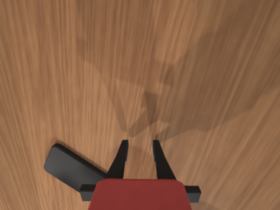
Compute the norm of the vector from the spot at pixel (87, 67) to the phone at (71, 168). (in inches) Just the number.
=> 6.5
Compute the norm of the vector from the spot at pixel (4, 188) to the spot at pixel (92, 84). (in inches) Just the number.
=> 14.2
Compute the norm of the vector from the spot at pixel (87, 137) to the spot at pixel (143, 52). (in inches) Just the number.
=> 5.7
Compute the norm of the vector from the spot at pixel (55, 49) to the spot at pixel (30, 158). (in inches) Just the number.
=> 8.3
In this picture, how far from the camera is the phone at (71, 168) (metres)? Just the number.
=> 0.195
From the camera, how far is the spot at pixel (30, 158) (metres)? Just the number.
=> 0.221
